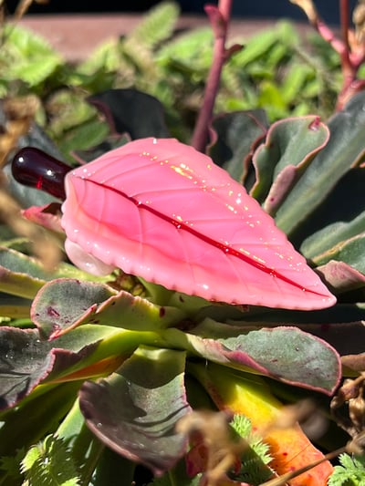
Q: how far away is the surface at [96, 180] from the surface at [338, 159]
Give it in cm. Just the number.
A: 9.3
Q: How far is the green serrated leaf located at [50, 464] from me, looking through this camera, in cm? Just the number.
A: 27.6
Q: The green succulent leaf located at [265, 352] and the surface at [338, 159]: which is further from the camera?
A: surface at [338, 159]
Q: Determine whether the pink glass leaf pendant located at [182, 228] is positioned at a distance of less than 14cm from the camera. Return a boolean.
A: false
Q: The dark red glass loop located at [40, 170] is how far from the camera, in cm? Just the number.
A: 31.2
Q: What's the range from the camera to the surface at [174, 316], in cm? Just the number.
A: 31.8
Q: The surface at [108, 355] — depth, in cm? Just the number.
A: 30.7
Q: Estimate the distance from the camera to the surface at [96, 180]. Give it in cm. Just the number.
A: 29.1
